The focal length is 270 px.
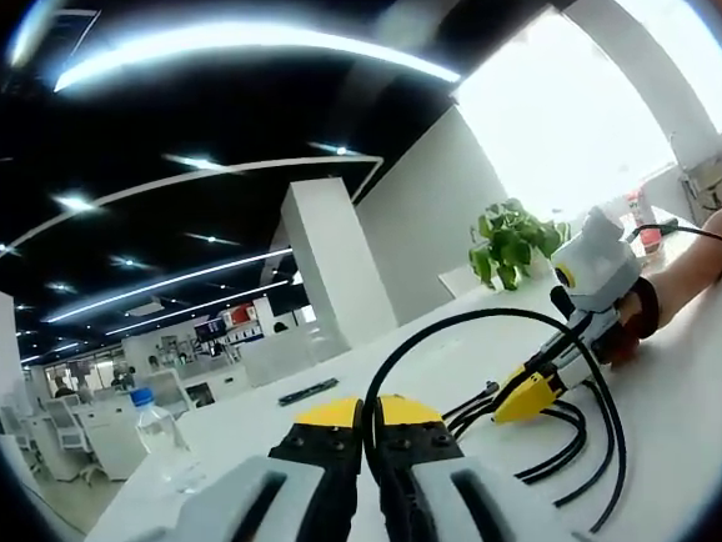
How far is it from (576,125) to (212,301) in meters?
6.30

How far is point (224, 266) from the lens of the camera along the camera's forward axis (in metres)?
4.38

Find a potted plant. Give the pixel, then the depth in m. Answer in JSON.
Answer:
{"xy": [511, 241], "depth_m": 0.796}

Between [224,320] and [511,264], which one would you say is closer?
[511,264]

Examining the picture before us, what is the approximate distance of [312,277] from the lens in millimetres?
3023

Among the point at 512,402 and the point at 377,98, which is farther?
the point at 377,98

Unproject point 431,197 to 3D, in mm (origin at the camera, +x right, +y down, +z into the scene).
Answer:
(855, -889, 3048)

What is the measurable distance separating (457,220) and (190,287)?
16.597ft

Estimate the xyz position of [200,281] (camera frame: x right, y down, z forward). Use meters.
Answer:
(-3.249, 0.221, 4.632)

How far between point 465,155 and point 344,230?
164.2 cm

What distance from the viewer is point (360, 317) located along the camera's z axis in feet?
9.29

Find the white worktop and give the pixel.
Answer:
(698, 401)

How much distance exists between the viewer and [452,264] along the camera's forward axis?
2995mm

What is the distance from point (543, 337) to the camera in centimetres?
32.7

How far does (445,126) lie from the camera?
2582 millimetres

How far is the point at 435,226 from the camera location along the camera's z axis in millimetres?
3101

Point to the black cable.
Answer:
(459,317)

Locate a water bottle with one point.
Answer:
(155,423)

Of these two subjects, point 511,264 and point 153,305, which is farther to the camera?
point 153,305

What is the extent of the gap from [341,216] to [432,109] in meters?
1.75

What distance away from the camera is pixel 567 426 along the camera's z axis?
132mm
